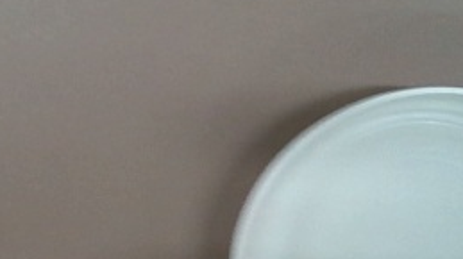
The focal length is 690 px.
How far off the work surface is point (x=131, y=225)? 0.0 cm.
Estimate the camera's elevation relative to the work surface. 37.8 cm.
